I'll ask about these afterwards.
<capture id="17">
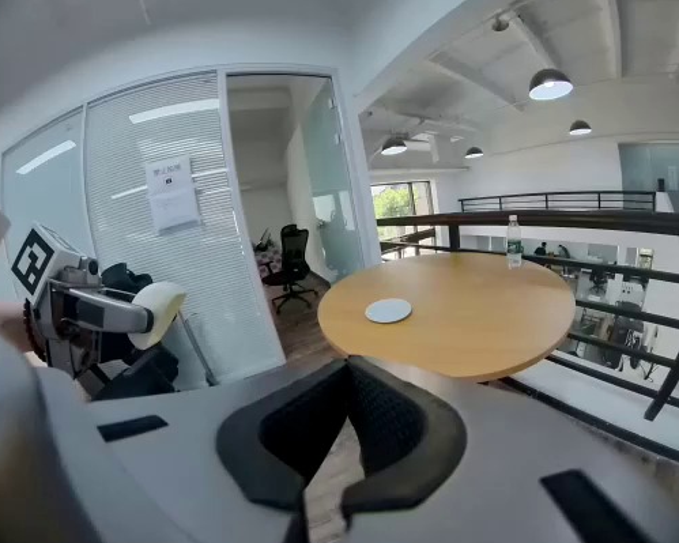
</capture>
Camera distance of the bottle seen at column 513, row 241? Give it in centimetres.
approx. 70 cm
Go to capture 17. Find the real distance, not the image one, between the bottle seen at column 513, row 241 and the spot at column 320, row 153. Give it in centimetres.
approx. 194 cm
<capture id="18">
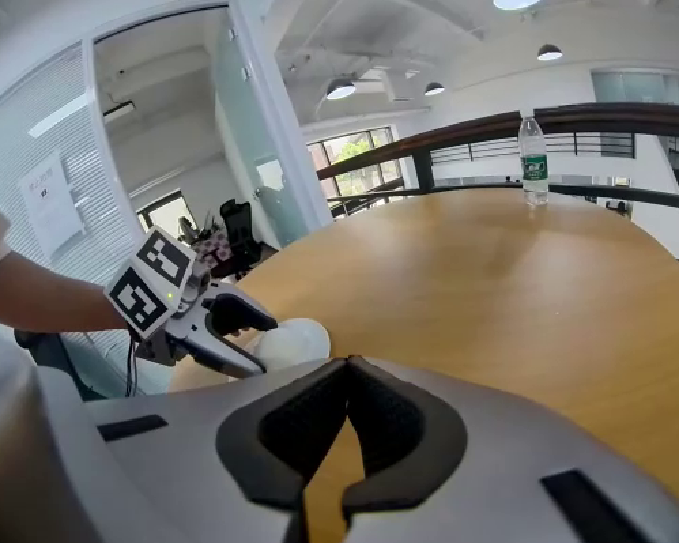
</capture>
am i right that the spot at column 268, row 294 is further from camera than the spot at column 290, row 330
yes
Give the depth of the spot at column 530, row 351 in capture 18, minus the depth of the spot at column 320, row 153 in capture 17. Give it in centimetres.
-180 cm
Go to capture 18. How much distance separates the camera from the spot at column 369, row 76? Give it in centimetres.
approx. 299 cm
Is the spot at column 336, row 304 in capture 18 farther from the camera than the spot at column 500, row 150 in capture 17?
no
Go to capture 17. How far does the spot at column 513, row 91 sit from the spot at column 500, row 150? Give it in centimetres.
approx. 187 cm
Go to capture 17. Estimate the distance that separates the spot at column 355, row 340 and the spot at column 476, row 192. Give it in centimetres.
approx. 730 cm
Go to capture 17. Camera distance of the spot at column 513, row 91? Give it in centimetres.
approx. 283 cm
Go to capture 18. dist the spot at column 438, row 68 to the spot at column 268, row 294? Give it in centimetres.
approx. 718 cm
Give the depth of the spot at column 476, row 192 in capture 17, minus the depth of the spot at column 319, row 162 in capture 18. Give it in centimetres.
106 cm
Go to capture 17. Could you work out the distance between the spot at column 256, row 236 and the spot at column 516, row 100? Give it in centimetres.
approx. 736 cm
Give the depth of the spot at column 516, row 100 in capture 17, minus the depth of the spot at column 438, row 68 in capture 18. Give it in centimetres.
-65 cm
